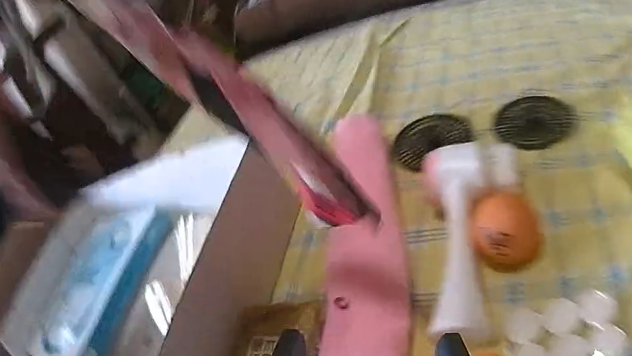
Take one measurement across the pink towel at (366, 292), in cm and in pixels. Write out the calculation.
Real size ~ 4.8 cm
Edges: (325, 292), (412, 294)
Size in pixels = sqrt((412 - 325)**2 + (294 - 292)**2) = 87 px
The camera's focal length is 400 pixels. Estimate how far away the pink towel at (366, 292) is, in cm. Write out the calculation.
Depth = focal length * real size / size in pixels = 400 * 4.8 / 87 = 22.1 cm
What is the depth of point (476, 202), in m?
0.220
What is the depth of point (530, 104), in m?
0.290
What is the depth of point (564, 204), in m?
0.228
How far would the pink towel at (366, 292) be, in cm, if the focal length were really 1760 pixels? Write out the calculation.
Depth = focal length * real size / size in pixels = 1760 * 4.8 / 87 = 97.1 cm
